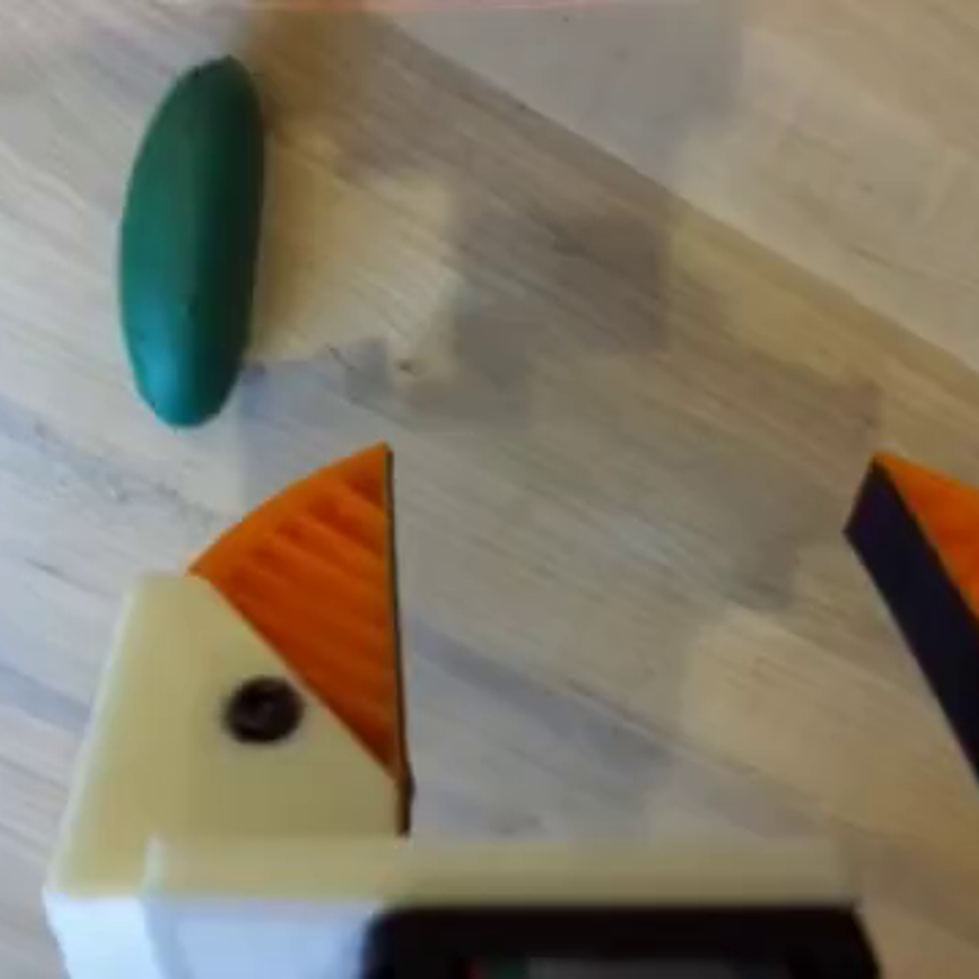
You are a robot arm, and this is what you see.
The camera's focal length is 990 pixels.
[request] The vegetable at pixel 189,240: how wide? (Unit: centimeters)
[reply] 3.7 cm
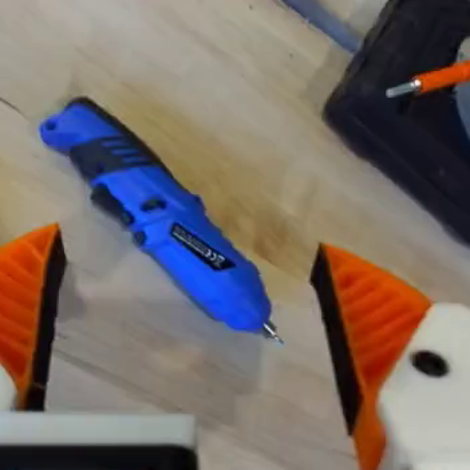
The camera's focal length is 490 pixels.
[request] The blue screwdriver at pixel 154,214: how wide? (Unit: centimeters)
[reply] 5.2 cm
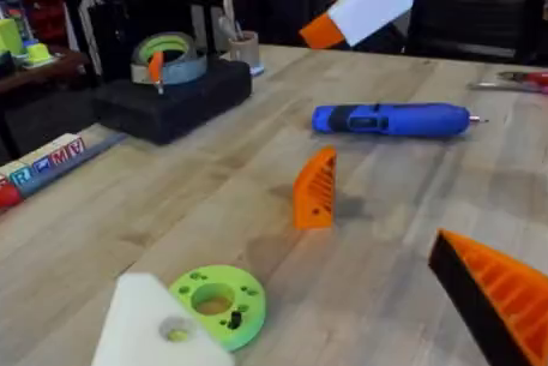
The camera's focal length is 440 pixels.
[request] The screwdriver at pixel 391,119: how wide? (Unit: centimeters)
[reply] 4.3 cm
